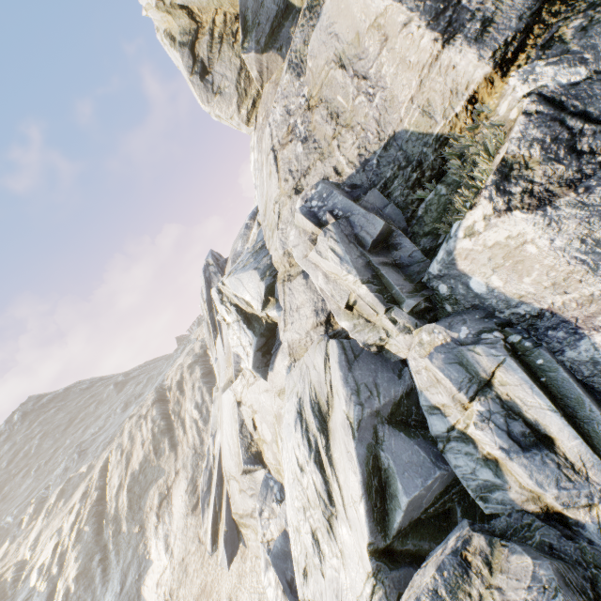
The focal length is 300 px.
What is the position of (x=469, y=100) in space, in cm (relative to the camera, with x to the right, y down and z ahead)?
(289, -342, 515)

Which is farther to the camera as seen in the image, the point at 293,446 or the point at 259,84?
the point at 259,84

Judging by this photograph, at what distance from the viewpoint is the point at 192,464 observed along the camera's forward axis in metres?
23.2

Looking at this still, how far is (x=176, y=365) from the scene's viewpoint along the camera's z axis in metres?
40.4

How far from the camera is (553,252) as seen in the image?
13.4 ft

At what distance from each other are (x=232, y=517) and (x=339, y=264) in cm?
1584

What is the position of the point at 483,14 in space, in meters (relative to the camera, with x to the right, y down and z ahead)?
(3.03, -4.75, 4.99)

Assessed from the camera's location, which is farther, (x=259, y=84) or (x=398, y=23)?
(x=259, y=84)

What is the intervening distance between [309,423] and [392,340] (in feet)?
11.0

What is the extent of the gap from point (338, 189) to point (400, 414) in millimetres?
5226

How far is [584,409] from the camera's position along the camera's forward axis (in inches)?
151

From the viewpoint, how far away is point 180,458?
24.9 meters

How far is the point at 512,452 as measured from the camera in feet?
13.4

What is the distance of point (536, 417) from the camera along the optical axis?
405cm

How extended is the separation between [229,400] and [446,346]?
13.1 meters

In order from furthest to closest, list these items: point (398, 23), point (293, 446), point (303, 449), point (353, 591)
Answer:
point (293, 446), point (303, 449), point (398, 23), point (353, 591)

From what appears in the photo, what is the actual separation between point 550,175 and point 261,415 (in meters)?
11.8

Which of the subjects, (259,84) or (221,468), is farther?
(221,468)

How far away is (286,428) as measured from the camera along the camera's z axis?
8.82 m

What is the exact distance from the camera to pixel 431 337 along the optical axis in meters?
5.18

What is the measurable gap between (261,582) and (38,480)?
6775 centimetres

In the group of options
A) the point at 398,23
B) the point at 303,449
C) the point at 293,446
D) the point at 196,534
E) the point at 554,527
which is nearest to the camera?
the point at 554,527

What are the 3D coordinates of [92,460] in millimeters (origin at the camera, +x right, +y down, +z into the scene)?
(-28747, 22128, 41531)
